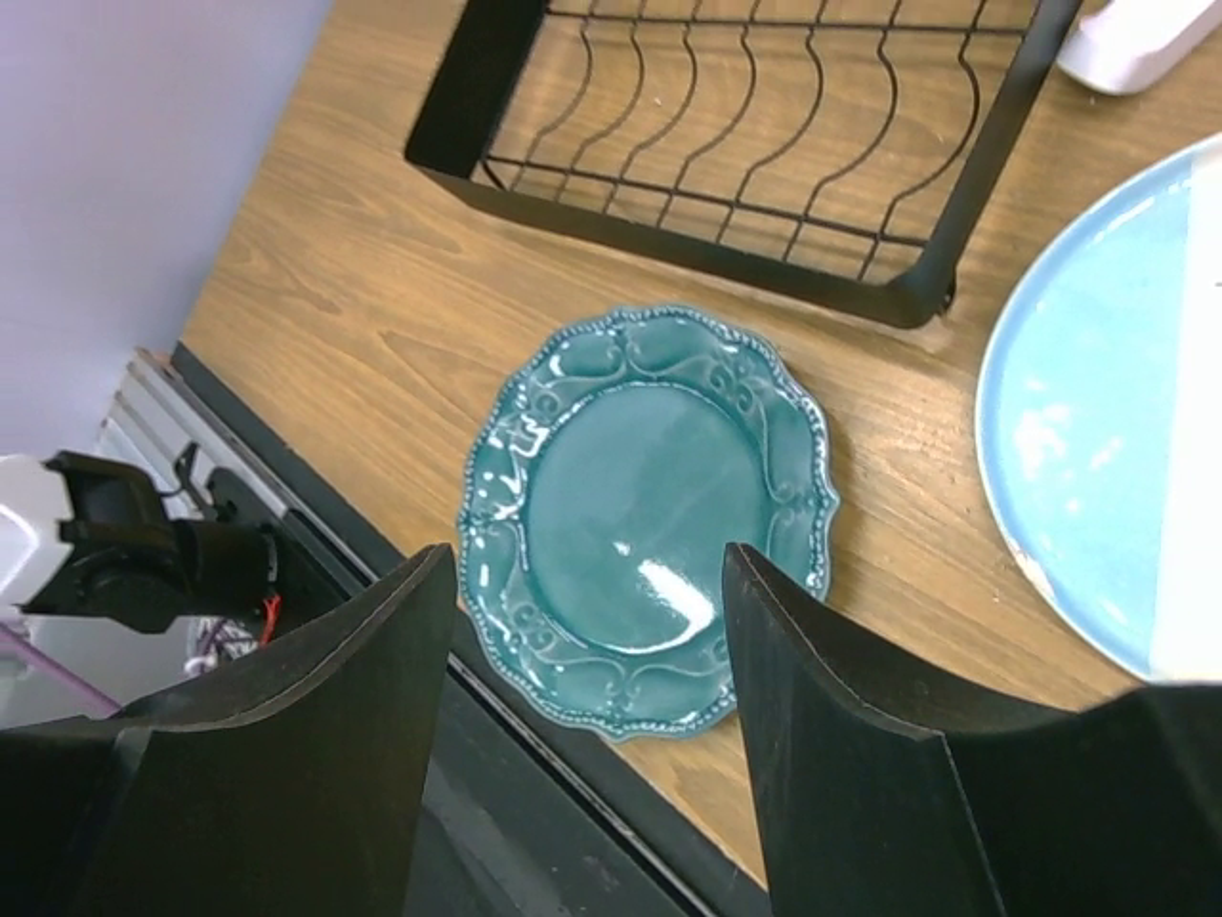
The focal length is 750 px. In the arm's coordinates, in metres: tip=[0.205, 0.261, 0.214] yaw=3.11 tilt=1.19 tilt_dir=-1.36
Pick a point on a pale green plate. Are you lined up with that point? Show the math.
Pale green plate: pixel (655, 440)
Spot straight below the gripper: (848, 608)
Offset right in the image ≈ -0.083 m
Offset up in the image ≈ 0.083 m
Image right, in the arm's axes = (cos(yaw), sin(yaw)) = (cos(3.11), sin(3.11)) = (-1.000, 0.032)
Image up, in the arm's axes = (-sin(yaw), cos(yaw)) = (-0.032, -1.000)
Move = offset right × image right + offset up × image up = -0.083 × (-1.000, 0.032) + 0.083 × (-0.032, -1.000) = (0.080, -0.086) m
Goal = tip + move = (0.205, 0.261) + (0.080, -0.086) = (0.285, 0.175) m
Distance to move = √(0.080² + (-0.086)²) = 0.117 m
Lined up (within 0.02 m)? 0.117 ≥ 0.02, so no
